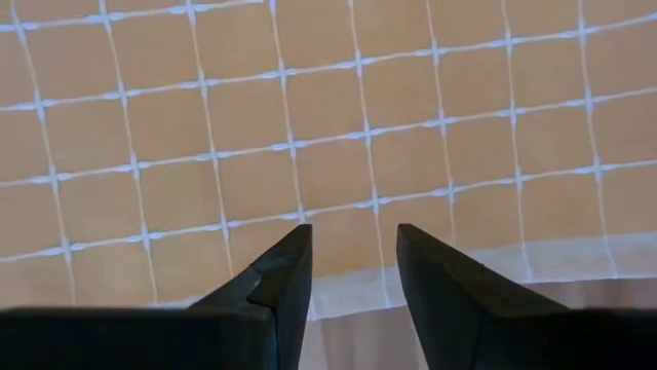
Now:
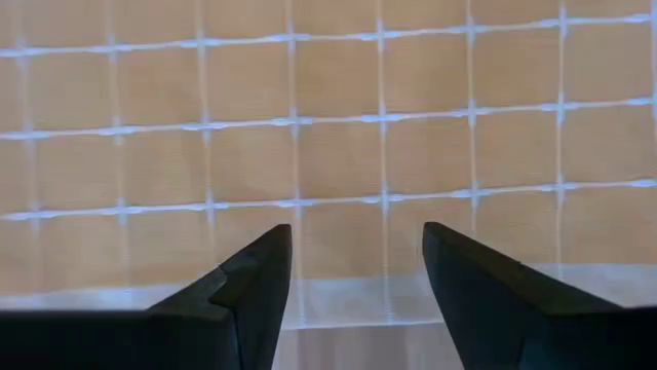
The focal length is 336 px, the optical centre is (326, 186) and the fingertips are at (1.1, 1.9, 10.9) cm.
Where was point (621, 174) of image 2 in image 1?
[566, 164]
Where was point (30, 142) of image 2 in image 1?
[54, 184]
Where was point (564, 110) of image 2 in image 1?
[516, 114]
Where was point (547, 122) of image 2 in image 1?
[504, 126]
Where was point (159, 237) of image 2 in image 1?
[184, 258]
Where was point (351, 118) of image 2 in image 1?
[340, 136]
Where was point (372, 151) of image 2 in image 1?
[360, 163]
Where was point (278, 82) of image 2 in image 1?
[276, 113]
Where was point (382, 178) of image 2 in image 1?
[372, 185]
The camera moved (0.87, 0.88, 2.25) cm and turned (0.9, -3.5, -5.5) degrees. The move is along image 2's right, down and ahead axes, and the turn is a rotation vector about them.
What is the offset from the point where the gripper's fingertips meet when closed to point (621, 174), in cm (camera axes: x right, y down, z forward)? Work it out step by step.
Match in image 1: (566, 164)
Lens distortion: small
Corrected for the turn = (566, 164) rotated by (-0.9, 3.5, 5.5) degrees = (599, 194)
Parallax in x = 599 - 621 = -22 px
Pixels from centre = 599 - 326 = 273 px
Depth = (focal length * move right - pixels from centre * move ahead) / parallax = (336 * 0.87 - 273 * 2.25) / (-22) = (292.32 - 614.25) / (-22) = -321.93 / (-22) = 14.6 cm
Right of the camera ~ 13.0 cm
Down from the camera ~ -0.5 cm
Offset = (right, down, depth) - fingertips = (13.0, -0.5, 14.6) - (1.1, 1.9, 10.9) = (11.9, -2.4, 3.7) cm
Between the fingers? no
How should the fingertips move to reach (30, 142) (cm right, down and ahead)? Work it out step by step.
Match in image 1: (54, 184)
Lens distortion: small
Corrected for the turn = (54, 184) rotated by (-0.9, 3.5, 5.5) degrees = (88, 165)
Parallax in x = 88 - 30 = 58 px
Pixels from centre = 88 - 326 = -238 px
Depth = (focal length * move right - pixels from centre * move ahead) / parallax = (336 * 0.87 - (-238) * 2.25) / 58 = (292.32 - (-535.5)) / 58 = 827.82 / 58 = 14.3 cm
Right of the camera ~ -12.8 cm
Down from the camera ~ -1.9 cm
Offset = (right, down, depth) - fingertips = (-12.8, -1.9, 14.3) - (1.1, 1.9, 10.9) = (-13.9, -3.8, 3.4) cm
Between the fingers? no
